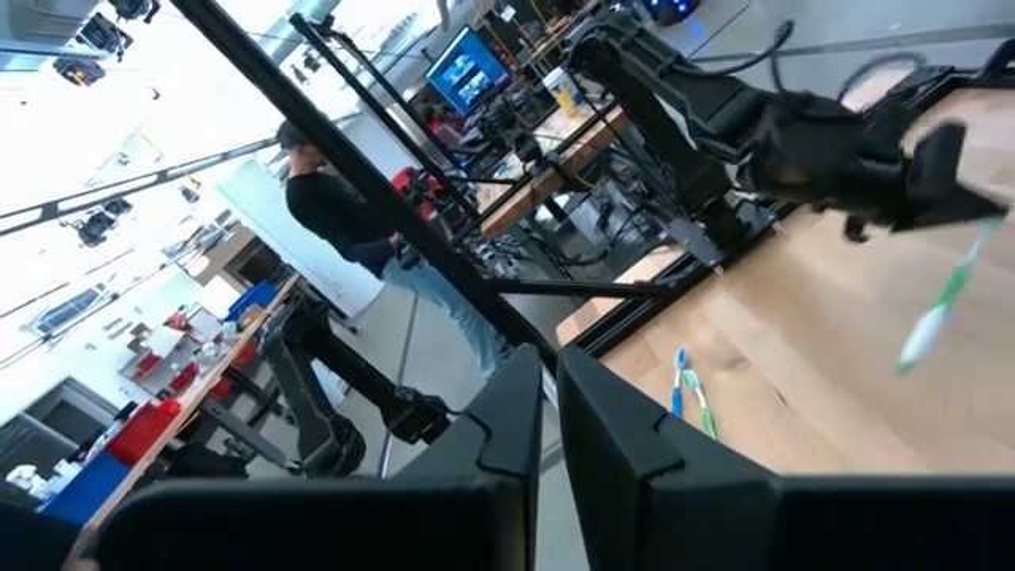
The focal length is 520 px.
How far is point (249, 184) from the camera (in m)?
5.638
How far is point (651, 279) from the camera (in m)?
0.894
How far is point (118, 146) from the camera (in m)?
4.177
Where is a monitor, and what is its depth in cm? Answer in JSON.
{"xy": [473, 67], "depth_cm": 334.4}
